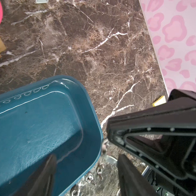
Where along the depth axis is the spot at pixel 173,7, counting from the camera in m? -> 0.450
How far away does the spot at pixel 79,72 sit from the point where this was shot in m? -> 0.270
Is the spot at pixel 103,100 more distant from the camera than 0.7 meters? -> no
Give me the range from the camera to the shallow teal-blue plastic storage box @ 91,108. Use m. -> 0.207
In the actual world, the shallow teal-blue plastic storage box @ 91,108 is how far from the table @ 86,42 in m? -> 0.175
